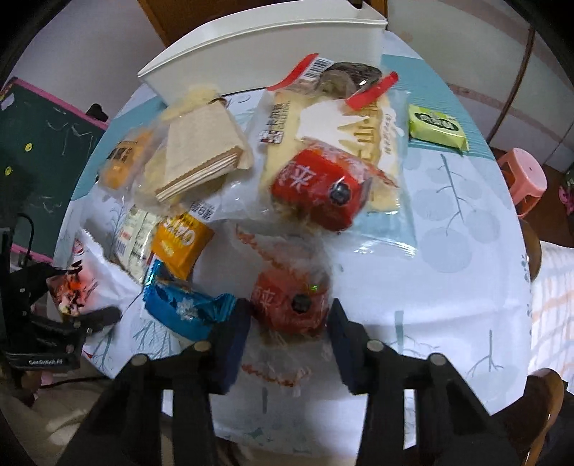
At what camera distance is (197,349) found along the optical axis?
7.5cm

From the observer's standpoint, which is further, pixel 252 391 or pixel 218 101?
pixel 218 101

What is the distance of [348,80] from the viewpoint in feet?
0.374

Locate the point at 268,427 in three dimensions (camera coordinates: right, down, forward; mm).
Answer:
(-12, 116, 106)

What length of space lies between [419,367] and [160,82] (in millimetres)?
364

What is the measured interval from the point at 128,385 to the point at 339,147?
0.511 feet

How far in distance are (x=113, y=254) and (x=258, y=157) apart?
0.185 metres

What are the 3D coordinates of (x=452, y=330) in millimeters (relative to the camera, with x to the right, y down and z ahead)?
(106, 53, 104)

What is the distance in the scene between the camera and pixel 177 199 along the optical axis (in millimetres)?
141

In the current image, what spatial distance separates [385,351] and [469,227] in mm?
122

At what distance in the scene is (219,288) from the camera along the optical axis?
145mm

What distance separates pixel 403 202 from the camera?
0.448ft

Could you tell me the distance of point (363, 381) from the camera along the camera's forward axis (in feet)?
0.209

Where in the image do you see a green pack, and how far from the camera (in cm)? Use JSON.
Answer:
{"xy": [436, 125], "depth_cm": 13.3}

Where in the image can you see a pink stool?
(526, 176)

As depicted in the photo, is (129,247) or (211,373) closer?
(211,373)

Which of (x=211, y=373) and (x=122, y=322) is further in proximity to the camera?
(x=122, y=322)

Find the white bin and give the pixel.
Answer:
(269,47)

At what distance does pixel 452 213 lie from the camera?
0.419 ft

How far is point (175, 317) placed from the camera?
12.1 centimetres

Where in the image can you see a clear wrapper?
(287,305)
